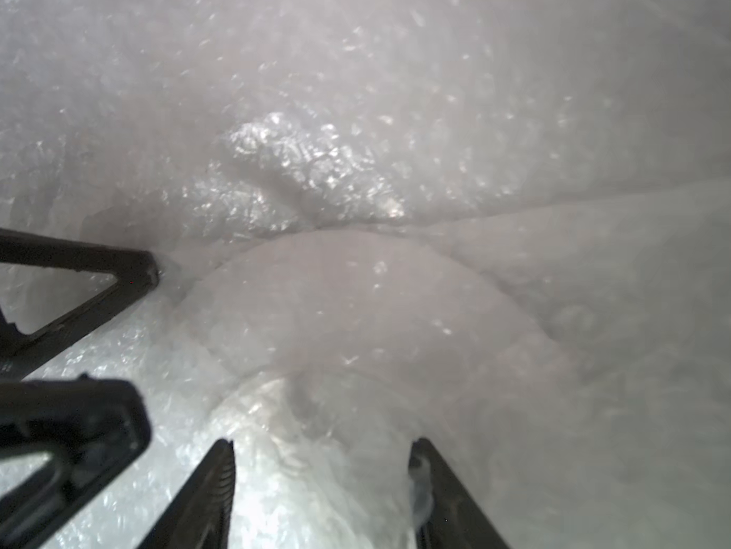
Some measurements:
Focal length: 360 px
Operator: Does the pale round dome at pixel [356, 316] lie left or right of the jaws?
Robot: Right, that's it.
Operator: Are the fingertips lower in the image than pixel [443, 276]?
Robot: Yes.
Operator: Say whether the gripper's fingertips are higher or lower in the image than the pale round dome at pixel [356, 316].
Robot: In the image, the gripper's fingertips appear lower than the pale round dome at pixel [356, 316].
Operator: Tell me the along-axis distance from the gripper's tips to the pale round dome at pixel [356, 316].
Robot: Close to 0.045m.
